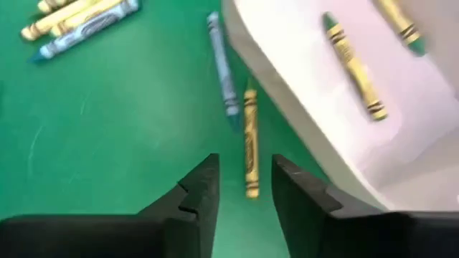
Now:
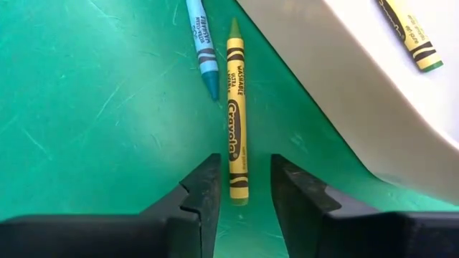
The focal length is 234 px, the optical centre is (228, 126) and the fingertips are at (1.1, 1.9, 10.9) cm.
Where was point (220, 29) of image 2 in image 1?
[240, 85]
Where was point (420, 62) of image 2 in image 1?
[373, 115]
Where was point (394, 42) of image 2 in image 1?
[356, 101]
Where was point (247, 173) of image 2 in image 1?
[257, 181]
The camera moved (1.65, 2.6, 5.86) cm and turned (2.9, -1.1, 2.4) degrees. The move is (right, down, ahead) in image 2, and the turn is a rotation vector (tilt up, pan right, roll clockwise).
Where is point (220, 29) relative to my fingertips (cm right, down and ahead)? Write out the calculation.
In image 1: (240, 85)
Lens distortion: small
Corrected for the turn = (240, 85) rotated by (-2.9, 1.1, -2.4) degrees = (243, 97)
Parallax in y = 97 - 29 = 68 px
Pixels from centre = 97 - 126 = -29 px
Depth = (focal length * move down - pixels from centre * move ahead) / parallax = (234 * 2.6 - (-29) * 5.86) / 68 = (608.4 - (-169.94)) / 68 = 778.34 / 68 = 11.4 cm
Right of the camera = (x - centre x) * depth / focal length = (220 - 228) * 11.4 / 234 = -0.4 cm
Down from the camera = (y - centre y) * depth / focal length = (29 - 126) * 11.4 / 234 = -4.7 cm
Offset = (right, down, depth) - fingertips = (-0.4, -4.7, 11.4) - (1.1, 1.9, 10.9) = (-1.5, -6.6, 0.5) cm
Is that point where the fingertips would close? no
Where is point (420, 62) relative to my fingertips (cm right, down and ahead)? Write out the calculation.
In image 1: (373, 115)
Lens distortion: small
Corrected for the turn = (373, 115) rotated by (-2.9, 1.1, -2.4) degrees = (379, 121)
Parallax in y = 121 - 62 = 59 px
Pixels from centre = 121 - 126 = -5 px
Depth = (focal length * move down - pixels from centre * move ahead) / parallax = (234 * 2.6 - (-5) * 5.86) / 59 = (608.4 - (-29.3)) / 59 = 637.7 / 59 = 10.8 cm
Right of the camera ~ 9.1 cm
Down from the camera ~ -3.0 cm
Offset = (right, down, depth) - fingertips = (9.1, -3.0, 10.8) - (1.1, 1.9, 10.9) = (8.0, -4.9, -0.1) cm
Is that point where the fingertips would close? no
